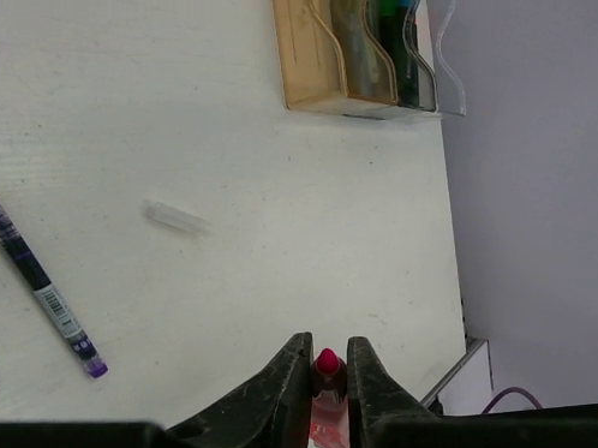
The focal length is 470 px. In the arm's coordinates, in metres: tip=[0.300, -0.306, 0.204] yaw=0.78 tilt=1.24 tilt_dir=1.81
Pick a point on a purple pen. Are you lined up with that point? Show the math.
Purple pen: pixel (51, 300)
Where the gripper would land if lowered vertically: (60, 334)
Offset right in the image ≈ -0.007 m
Offset up in the image ≈ 0.018 m
Image right, in the arm's axes = (cos(yaw), sin(yaw)) = (cos(0.78), sin(0.78)) = (0.711, 0.703)
Image up, in the arm's axes = (-sin(yaw), cos(yaw)) = (-0.703, 0.711)
Move = offset right × image right + offset up × image up = -0.007 × (0.711, 0.703) + 0.018 × (-0.703, 0.711) = (-0.018, 0.008) m
Target = tip + move = (0.300, -0.306) + (-0.018, 0.008) = (0.282, -0.298) m
Distance to move = √((-0.018)² + 0.008²) = 0.01970 m
Lined up (within 0.02 m)? 0.01970 < 0.02, so yes
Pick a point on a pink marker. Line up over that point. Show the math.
Pink marker: pixel (328, 432)
Where the gripper would land if lowered vertically: (60, 334)
Offset right in the image ≈ 0.004 m
Offset up in the image ≈ -0.028 m
Image right, in the arm's axes = (cos(yaw), sin(yaw)) = (cos(0.78), sin(0.78)) = (0.711, 0.703)
Image up, in the arm's axes = (-sin(yaw), cos(yaw)) = (-0.703, 0.711)
Move = offset right × image right + offset up × image up = 0.004 × (0.711, 0.703) + (-0.028) × (-0.703, 0.711) = (0.023, -0.017) m
Target = tip + move = (0.300, -0.306) + (0.023, -0.017) = (0.323, -0.323) m
Distance to move = √(0.023² + (-0.017)²) = 0.029 m
Lined up to begin with (within 0.02 m)? 0.029 ≥ 0.02, so no
